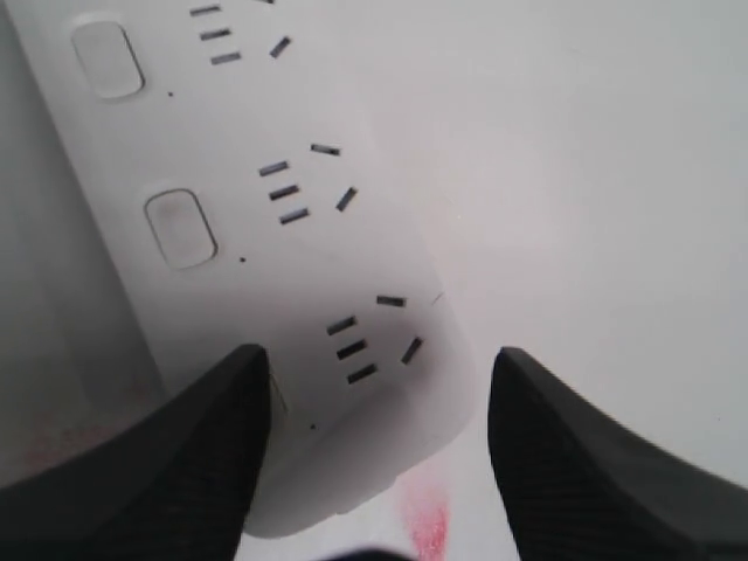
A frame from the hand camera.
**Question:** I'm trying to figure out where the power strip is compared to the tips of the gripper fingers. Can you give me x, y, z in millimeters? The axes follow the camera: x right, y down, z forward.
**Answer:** (-7, -24, 23)

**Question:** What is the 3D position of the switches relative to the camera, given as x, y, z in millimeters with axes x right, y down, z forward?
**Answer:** (-44, -6, 132)

